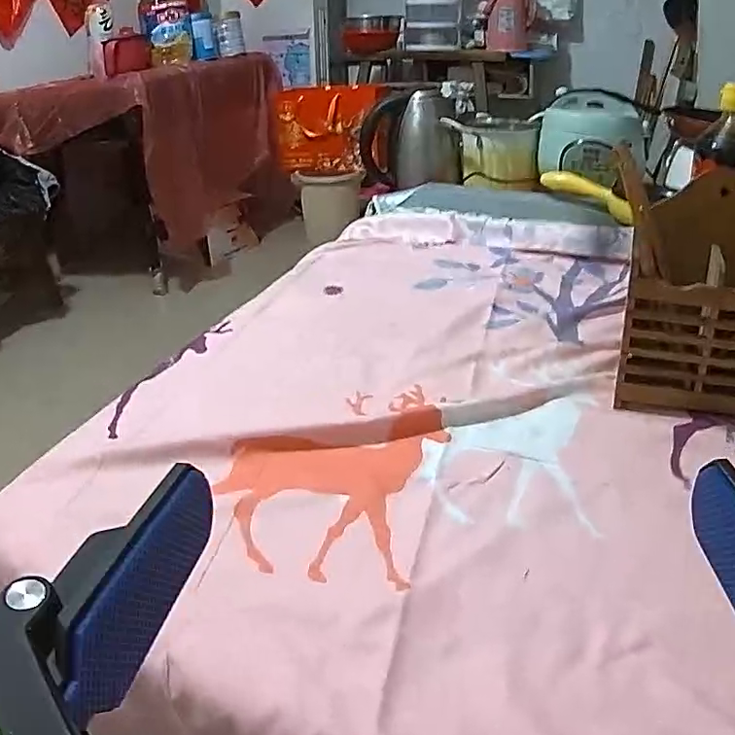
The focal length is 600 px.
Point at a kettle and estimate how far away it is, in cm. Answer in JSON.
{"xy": [421, 149], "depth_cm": 119.0}
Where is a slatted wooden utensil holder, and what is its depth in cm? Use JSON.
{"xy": [707, 351], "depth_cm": 44.6}
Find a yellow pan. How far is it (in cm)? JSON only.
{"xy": [556, 180], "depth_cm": 103.7}
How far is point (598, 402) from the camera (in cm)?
48.7
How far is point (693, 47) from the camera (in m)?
2.229
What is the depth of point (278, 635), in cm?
27.9
